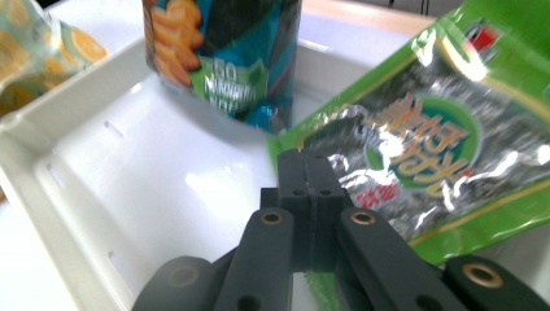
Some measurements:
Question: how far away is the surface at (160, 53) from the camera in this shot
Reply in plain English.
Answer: Its depth is about 7.9 in.

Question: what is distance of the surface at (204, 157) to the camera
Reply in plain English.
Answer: Roughly 8.1 in.

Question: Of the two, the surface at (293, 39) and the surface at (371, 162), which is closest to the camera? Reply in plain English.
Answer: The surface at (371, 162) is closer.

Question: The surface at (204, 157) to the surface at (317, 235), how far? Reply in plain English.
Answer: Around 5.6 in, point to point.

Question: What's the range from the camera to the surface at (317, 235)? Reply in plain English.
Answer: I'd estimate 3.1 in.

